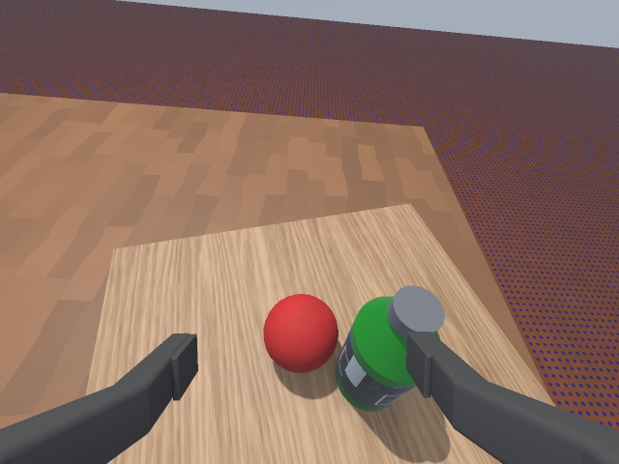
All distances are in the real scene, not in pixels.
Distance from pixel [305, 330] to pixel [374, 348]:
6.3 cm
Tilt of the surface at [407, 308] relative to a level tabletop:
0°
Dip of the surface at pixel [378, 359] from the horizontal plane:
57°
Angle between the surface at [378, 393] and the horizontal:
90°
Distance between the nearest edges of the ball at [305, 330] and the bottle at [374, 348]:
0.5 cm
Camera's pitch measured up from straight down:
41°
